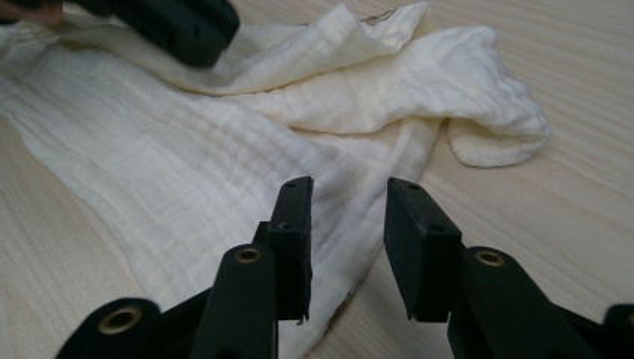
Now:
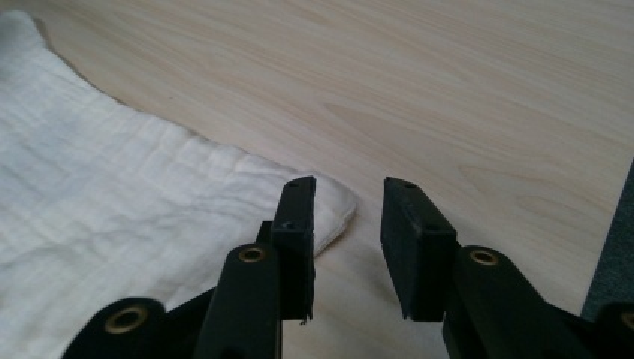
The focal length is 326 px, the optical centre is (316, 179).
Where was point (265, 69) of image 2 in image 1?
out of view
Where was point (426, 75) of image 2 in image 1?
out of view
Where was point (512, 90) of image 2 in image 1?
out of view
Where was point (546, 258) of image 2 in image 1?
out of view
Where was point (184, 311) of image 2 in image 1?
on the gripper
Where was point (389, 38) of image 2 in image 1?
out of view
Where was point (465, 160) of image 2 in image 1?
out of view
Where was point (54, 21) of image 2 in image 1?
out of view
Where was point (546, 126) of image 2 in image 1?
out of view
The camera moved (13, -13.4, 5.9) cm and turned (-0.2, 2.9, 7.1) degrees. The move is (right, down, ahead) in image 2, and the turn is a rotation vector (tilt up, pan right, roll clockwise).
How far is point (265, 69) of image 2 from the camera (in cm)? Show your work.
In image 1: out of view, so can't triangulate
Depth by eye ≈ 18.9 cm
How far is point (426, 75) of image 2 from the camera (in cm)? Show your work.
In image 1: out of view, so can't triangulate
Depth by eye ≈ 17.5 cm
